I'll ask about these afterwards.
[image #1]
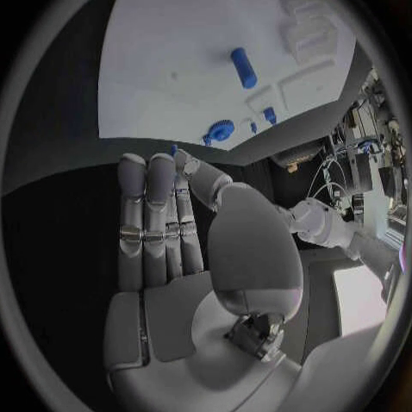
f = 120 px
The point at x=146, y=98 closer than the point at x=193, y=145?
Yes
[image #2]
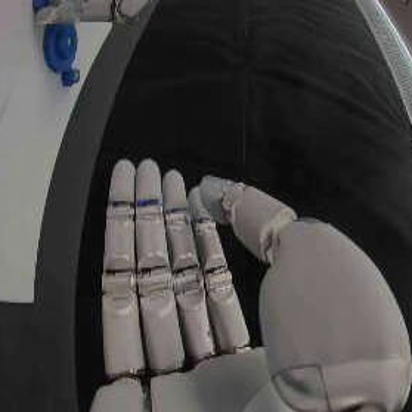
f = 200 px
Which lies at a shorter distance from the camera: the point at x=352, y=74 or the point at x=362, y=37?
The point at x=352, y=74
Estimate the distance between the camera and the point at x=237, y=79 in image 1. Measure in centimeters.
About 12.9cm
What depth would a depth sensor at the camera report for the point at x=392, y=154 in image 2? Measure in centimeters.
About 85.0cm
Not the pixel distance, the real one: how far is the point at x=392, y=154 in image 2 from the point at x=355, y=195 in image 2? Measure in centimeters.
About 50.0cm
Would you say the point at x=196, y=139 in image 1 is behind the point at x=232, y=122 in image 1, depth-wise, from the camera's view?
Yes
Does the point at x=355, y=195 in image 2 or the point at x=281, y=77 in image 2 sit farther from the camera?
The point at x=281, y=77 in image 2
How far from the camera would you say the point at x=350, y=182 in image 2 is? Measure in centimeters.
About 77.1cm
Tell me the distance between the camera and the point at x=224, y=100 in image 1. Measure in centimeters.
About 17.0cm
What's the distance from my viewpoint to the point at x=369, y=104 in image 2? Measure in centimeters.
About 96.7cm
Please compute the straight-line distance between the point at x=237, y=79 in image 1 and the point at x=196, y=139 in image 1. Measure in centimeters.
About 16.8cm
